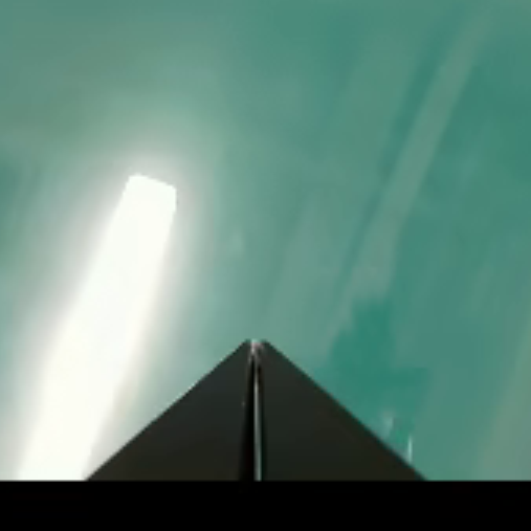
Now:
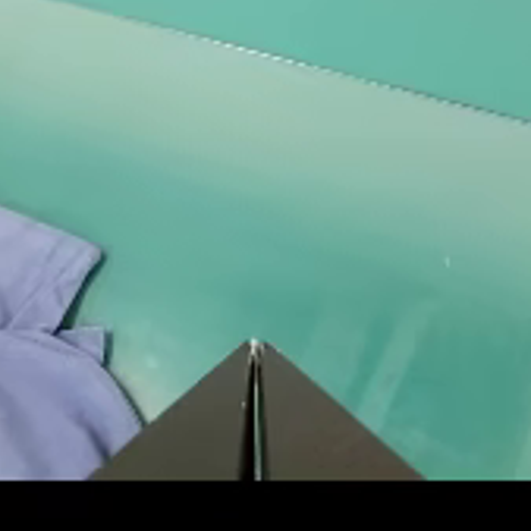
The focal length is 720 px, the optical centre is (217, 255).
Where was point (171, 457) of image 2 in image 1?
on the gripper
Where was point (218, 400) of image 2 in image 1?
on the gripper
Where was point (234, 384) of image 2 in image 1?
on the gripper
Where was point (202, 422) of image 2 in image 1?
on the gripper
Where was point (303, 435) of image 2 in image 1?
on the gripper
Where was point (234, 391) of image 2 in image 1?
on the gripper
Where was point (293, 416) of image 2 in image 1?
on the gripper
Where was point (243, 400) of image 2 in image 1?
on the gripper
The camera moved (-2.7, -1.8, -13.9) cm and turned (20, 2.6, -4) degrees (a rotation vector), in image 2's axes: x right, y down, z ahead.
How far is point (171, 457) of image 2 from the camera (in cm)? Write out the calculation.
Match in image 1: it moves with the camera, so can't triangulate
Estimated depth ≈ 10.9 cm
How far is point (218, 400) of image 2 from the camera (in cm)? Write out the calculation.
Match in image 1: it moves with the camera, so can't triangulate
Estimated depth ≈ 13.2 cm
